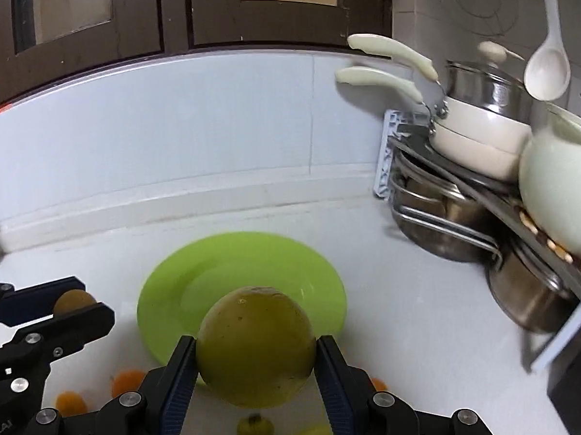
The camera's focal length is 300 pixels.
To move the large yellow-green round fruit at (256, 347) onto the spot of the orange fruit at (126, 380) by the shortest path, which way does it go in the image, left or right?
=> left
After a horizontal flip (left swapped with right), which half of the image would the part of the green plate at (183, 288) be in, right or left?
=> right
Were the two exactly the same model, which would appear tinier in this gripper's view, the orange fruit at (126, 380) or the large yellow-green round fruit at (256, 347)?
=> the orange fruit
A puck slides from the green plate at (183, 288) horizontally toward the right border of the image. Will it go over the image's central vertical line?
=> yes
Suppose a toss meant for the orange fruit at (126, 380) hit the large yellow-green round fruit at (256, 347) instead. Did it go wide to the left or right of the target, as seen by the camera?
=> right
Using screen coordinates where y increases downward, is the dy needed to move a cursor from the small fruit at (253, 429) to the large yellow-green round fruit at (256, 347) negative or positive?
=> negative
